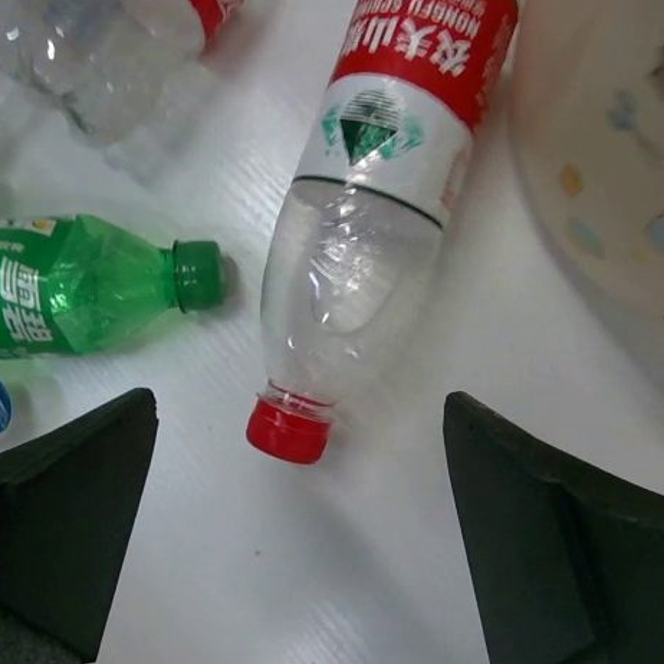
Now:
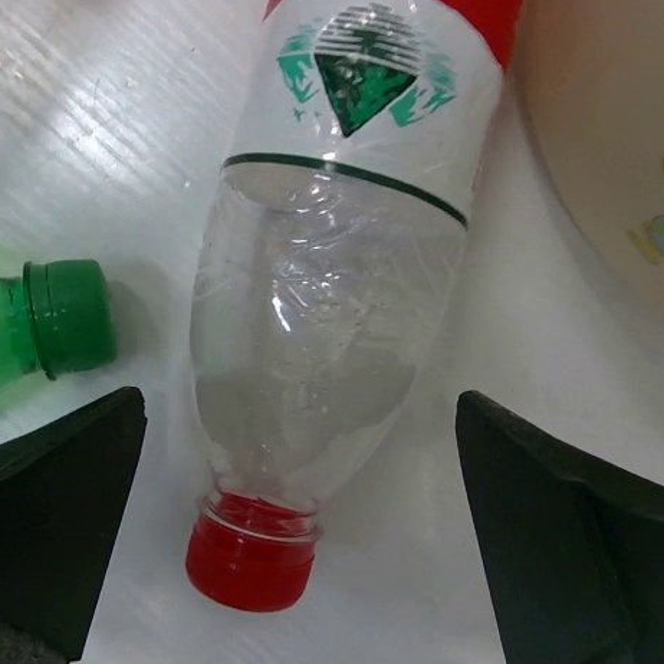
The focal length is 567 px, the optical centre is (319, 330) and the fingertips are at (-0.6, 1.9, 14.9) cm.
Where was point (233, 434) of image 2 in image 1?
[280, 347]
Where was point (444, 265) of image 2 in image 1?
[424, 249]
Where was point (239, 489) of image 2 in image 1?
[281, 382]
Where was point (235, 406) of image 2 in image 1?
[283, 330]
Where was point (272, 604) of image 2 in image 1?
[300, 458]
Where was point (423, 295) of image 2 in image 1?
[409, 267]
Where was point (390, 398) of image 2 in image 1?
[389, 337]
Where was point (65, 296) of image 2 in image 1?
[195, 263]
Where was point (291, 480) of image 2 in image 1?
[316, 381]
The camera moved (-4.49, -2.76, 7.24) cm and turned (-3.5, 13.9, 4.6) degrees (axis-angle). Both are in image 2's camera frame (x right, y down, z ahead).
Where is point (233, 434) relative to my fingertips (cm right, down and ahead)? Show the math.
Match in image 1: (280, 347)
Lens distortion: small
Without the rotation = (280, 347) rotated by (3.5, -13.9, -4.6) degrees = (137, 321)
Shift in y = 321 - 434 = -113 px
Pixels from centre = 321 - 330 = -9 px
Depth = (focal length × move down - pixels from centre × move ahead) / shift = (567 × (-2.76) - (-9) × 7.24) / (-113) = (-1564.92 - (-65.16)) / (-113) = -1499.76 / (-113) = 13.3 cm
Right of the camera = (x - centre x) × depth / focal length = (233 - 319) × 13.3 / 567 = -2.0 cm
Down from the camera = (y - centre y) × depth / focal length = (434 - 330) × 13.3 / 567 = 2.4 cm
From the fingertips = (right, down, depth) - fingertips = (-2.0, 2.4, 13.3) - (-0.6, 1.9, 14.9) = (-1.4, 0.5, -1.6) cm
Would closing now pinch that exact spot? yes
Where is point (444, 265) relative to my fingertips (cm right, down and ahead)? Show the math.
Match in image 1: (424, 249)
Lens distortion: small
Without the rotation = (424, 249) rotated by (3.5, -13.9, -4.6) degrees = (278, 212)
Shift in x = 278 - 444 = -166 px
Pixels from centre = 278 - 319 = -41 px
Depth = (focal length × move right - pixels from centre × move ahead) / shift = (567 × (-4.49) - (-41) × 7.24) / (-166) = (-2545.83 - (-296.84)) / (-166) = -2248.99 / (-166) = 13.5 cm
Right of the camera = (x - centre x) × depth / focal length = (444 - 319) × 13.5 / 567 = 3.0 cm
Down from the camera = (y - centre y) × depth / focal length = (265 - 330) × 13.5 / 567 = -1.5 cm
From the fingertips = (right, down, depth) - fingertips = (3.0, -1.5, 13.5) - (-0.6, 1.9, 14.9) = (3.6, -3.4, -1.4) cm
Would closing now pinch that exact spot? no
